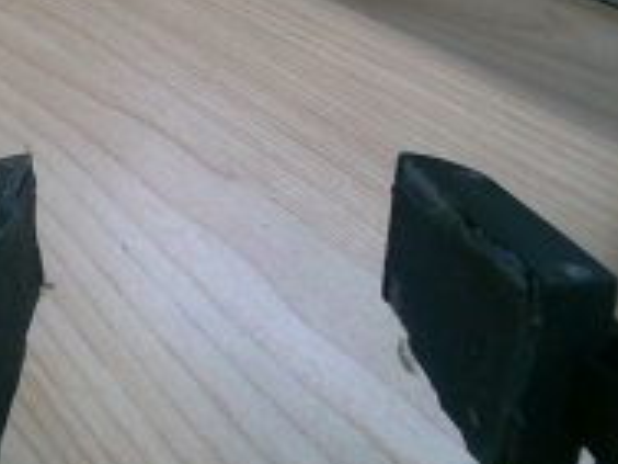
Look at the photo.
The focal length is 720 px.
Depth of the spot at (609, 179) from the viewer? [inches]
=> approximately 7.4 in
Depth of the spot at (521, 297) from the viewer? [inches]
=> approximately 3.0 in
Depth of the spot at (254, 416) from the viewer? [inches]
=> approximately 6.4 in
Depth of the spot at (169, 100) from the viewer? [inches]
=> approximately 8.2 in
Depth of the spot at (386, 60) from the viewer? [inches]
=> approximately 8.3 in
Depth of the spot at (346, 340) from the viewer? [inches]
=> approximately 6.7 in
